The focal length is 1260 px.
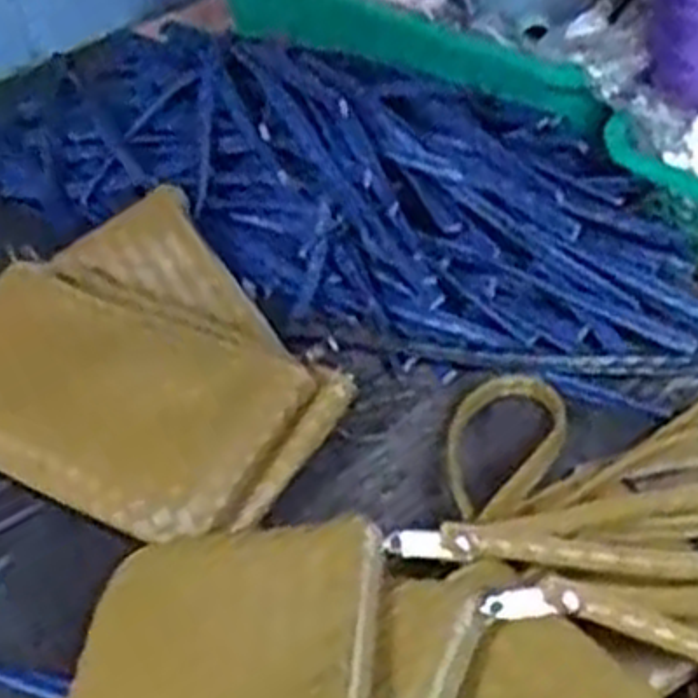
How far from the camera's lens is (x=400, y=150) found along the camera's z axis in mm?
689

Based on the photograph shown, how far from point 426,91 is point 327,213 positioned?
0.12m

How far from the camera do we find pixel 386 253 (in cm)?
67.5

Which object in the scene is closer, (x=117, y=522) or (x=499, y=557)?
(x=499, y=557)

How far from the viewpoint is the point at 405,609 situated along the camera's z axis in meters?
0.45

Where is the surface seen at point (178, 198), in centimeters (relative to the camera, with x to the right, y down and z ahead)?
(-9.5, -8.4, 70.4)

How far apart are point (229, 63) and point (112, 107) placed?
0.400 feet

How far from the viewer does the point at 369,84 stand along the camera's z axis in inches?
29.34

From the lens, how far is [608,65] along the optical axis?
71.5cm

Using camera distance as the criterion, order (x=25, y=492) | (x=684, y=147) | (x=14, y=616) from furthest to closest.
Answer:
(x=684, y=147), (x=25, y=492), (x=14, y=616)

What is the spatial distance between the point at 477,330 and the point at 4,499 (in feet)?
0.83

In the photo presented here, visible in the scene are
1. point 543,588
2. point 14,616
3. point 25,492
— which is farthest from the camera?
point 25,492

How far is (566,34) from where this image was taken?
0.74 metres

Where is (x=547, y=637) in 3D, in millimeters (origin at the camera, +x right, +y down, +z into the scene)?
(71, 103, 449)

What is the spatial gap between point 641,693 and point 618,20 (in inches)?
16.52

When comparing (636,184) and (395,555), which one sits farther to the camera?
(636,184)

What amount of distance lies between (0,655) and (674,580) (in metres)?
0.29

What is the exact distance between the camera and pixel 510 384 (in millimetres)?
635

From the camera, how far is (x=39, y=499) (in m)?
0.60

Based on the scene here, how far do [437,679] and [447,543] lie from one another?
2.47 inches

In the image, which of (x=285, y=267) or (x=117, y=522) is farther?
(x=285, y=267)

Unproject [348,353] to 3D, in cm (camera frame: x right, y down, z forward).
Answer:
(0.0, 0.2, 65.2)

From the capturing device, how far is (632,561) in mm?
478
